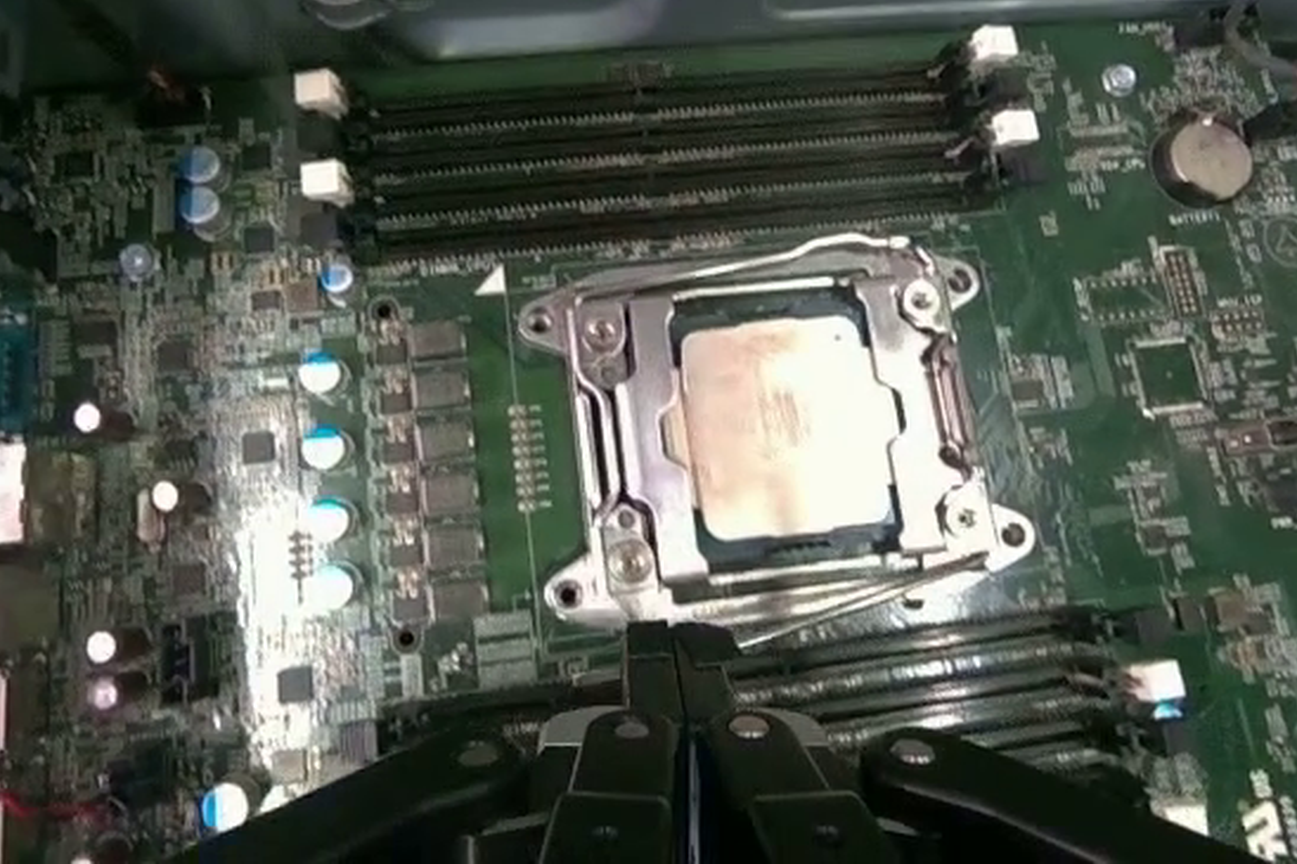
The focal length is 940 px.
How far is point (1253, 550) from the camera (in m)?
0.202
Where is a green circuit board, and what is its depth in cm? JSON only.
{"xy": [1189, 368], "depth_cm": 21.1}
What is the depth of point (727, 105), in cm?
21.6
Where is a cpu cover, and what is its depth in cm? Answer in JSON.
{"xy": [614, 413], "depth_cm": 19.2}
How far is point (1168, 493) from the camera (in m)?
0.203
